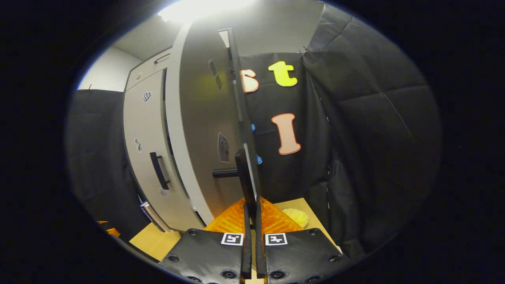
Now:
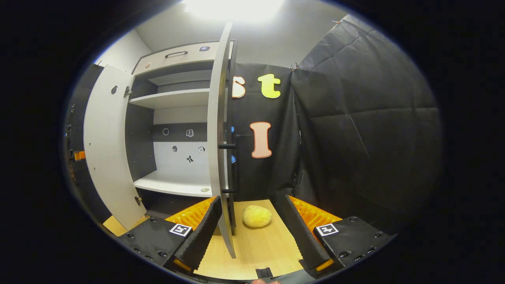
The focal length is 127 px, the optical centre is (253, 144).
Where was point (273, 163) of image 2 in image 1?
[303, 158]
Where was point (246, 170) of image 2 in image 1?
[276, 169]
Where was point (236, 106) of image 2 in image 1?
[252, 101]
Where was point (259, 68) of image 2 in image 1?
[267, 57]
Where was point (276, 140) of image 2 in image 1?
[303, 131]
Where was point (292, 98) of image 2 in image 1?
[311, 83]
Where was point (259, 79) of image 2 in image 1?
[269, 68]
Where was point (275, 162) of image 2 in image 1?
[306, 156]
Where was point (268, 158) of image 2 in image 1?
[297, 153]
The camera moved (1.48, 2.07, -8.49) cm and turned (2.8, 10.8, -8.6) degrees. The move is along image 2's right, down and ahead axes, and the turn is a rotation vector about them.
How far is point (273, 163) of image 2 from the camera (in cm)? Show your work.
Match in image 1: (303, 158)
Lens distortion: small
With the camera's turn undone = (303, 158) rotated by (-2.8, -10.8, 8.6) degrees = (274, 169)
Shift in y = 169 − 163 = 6 px, too small to triangulate
Depth by eye ≈ 92.7 cm
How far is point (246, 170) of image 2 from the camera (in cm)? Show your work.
Match in image 1: (276, 169)
Lens distortion: small
With the camera's turn undone = (276, 169) rotated by (-2.8, -10.8, 8.6) degrees = (248, 177)
Shift in y = 177 − 170 = 7 px, too small to triangulate
Depth by eye ≈ 89.7 cm
